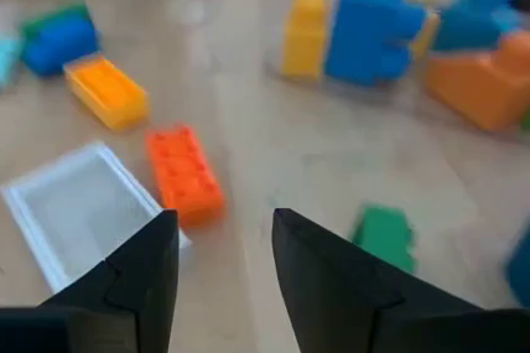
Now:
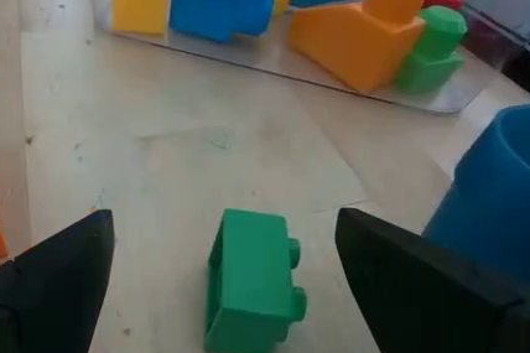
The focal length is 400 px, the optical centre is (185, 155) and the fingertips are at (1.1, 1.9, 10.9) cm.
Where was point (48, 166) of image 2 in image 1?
[240, 172]
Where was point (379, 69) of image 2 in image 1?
[502, 113]
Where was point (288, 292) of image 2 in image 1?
[403, 256]
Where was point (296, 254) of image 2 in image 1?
[411, 236]
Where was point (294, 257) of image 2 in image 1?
[408, 236]
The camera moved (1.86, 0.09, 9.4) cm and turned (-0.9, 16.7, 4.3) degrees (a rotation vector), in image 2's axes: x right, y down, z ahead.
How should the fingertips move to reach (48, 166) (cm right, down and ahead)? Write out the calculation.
Match in image 1: (240, 172)
Lens distortion: small
Without the rotation = (240, 172) rotated by (0.9, -16.7, -4.3) degrees = (124, 166)
Disparity in x = 124 - 48 = 76 px
Pixels from centre = 124 - 185 = -61 px
Depth = (focal length × move right - pixels from centre × move ahead) / disparity = (400 × 1.86 - (-61) × 9.4) / 76 = (744 - (-573.4)) / 76 = 1317.4 / 76 = 17.3 cm
Right of the camera = (x - centre x) × depth / focal length = (48 - 185) × 17.3 / 400 = -5.9 cm
Down from the camera = (y - centre y) × depth / focal length = (166 - 155) × 17.3 / 400 = 0.5 cm
From the fingertips = (right, down, depth) - fingertips = (-5.9, 0.5, 17.3) - (1.1, 1.9, 10.9) = (-7.0, -1.4, 6.4) cm
Between the fingers? no
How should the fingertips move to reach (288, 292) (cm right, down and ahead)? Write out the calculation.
Match in image 1: (403, 256)
Lens distortion: small
Without the rotation = (403, 256) rotated by (0.9, -16.7, -4.3) degrees = (275, 228)
Disparity in y = 228 - 292 = -64 px
Pixels from centre = 228 - 155 = 73 px
Depth = (focal length × move down - pixels from centre × move ahead) / disparity = (400 × 0.09 - 73 × 9.4) / (-64) = (36 - 686.2) / (-64) = -650.2 / (-64) = 10.2 cm
Right of the camera = (x - centre x) × depth / focal length = (288 - 185) × 10.2 / 400 = 2.6 cm
Down from the camera = (y - centre y) × depth / focal length = (292 - 155) × 10.2 / 400 = 3.5 cm
From the fingertips = (right, down, depth) - fingertips = (2.6, 3.5, 10.2) - (1.1, 1.9, 10.9) = (1.5, 1.6, -0.7) cm
Between the fingers? maybe
